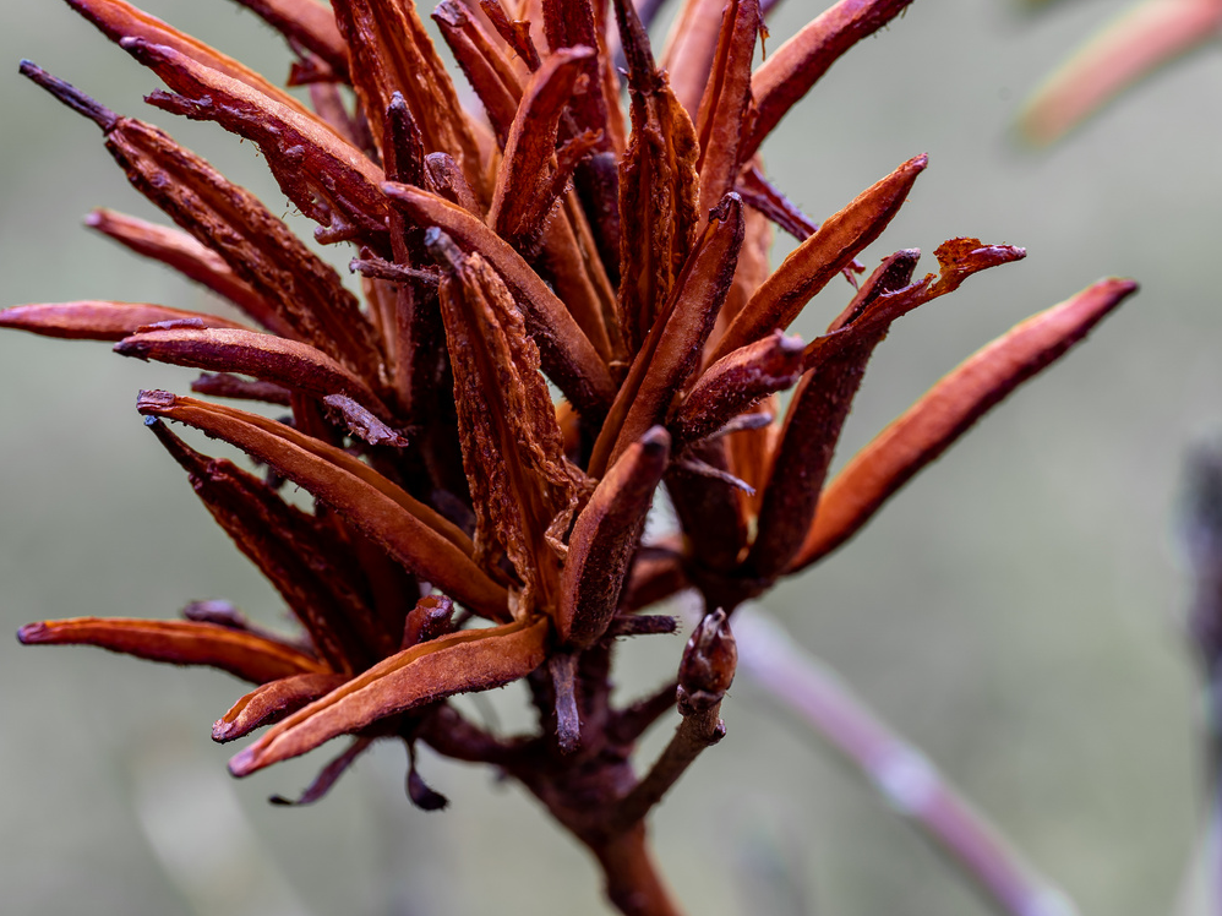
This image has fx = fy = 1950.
Q1. How far back from the lens is the surface at (x=298, y=158) in cm? Answer in a sentence.
A1. It's about 8.3 cm away.

Q2. How far into the scene is the reddish-brown seed pod at (x=953, y=413), counting from the camera in cm? Answer in a sentence.
A2. Its depth is about 8.9 cm.

Q3. What's the z-distance of the surface at (x=359, y=621) from the camera in cm? Answer in a sentence.
A3. That's 8.7 cm.

Q4. Checking: how far is the surface at (x=858, y=251) from my camera right now in cm? Tell me briefly.
A4. 8.1 cm.

Q5. Has the surface at (x=502, y=567) got more than 10 cm of space between it and the camera? Reply YES or NO.
A5. NO.

